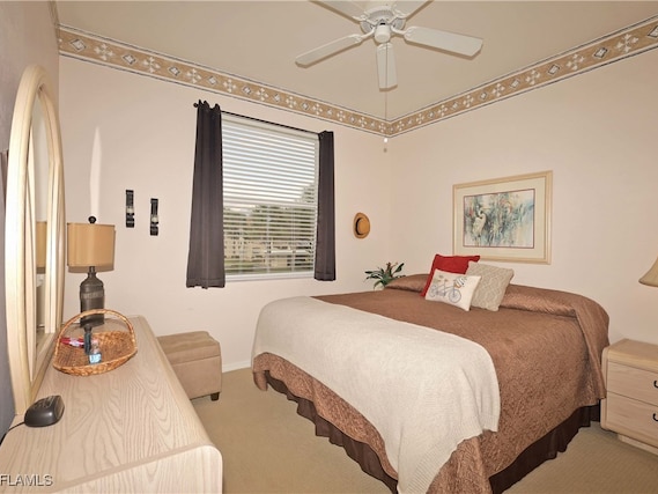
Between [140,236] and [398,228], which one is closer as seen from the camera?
[140,236]

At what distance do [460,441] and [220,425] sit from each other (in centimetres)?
167

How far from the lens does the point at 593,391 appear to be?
2171 millimetres

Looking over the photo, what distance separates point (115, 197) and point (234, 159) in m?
1.13

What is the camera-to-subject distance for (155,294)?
10.2 feet

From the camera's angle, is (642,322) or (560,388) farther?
(642,322)

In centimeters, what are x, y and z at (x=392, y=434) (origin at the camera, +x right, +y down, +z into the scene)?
(29, 85, 154)

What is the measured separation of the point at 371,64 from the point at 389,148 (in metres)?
1.56

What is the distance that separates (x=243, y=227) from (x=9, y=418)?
2533mm

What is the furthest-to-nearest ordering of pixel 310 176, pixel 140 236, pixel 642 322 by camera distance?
pixel 310 176 > pixel 140 236 > pixel 642 322

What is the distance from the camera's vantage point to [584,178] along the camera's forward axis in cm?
274

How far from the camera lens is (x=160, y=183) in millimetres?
3121

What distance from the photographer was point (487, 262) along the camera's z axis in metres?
3.40

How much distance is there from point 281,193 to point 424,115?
6.52ft

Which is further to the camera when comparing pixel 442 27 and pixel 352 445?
pixel 442 27

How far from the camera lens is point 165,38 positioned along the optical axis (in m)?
2.84

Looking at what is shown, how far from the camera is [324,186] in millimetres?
3947

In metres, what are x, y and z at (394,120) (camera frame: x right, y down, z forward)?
(0.89, -1.68, 4.51)

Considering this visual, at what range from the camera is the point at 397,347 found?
170cm

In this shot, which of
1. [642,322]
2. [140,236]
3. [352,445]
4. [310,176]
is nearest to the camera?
[352,445]

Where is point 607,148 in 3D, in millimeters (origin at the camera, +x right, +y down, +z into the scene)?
(2216, -781, 2613)

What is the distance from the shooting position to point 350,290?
4332 millimetres

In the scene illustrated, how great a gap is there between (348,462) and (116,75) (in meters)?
3.43
